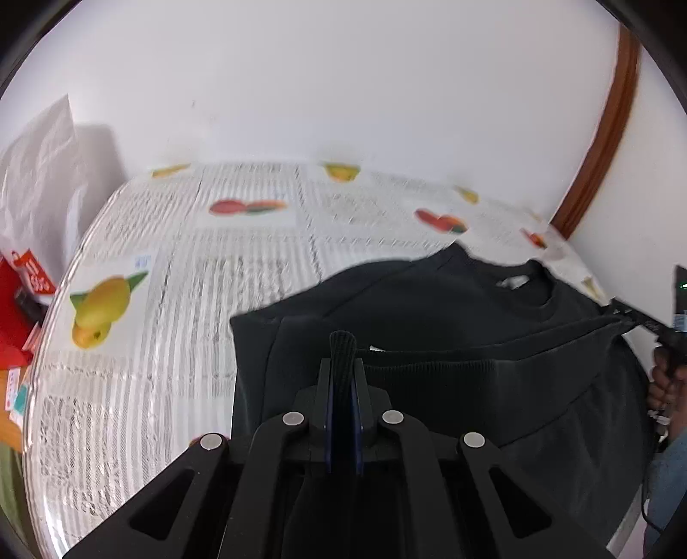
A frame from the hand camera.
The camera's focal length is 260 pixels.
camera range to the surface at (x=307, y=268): 8 in
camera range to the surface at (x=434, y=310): 8 in
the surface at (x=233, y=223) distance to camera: 9 in
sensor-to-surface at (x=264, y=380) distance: 5 in
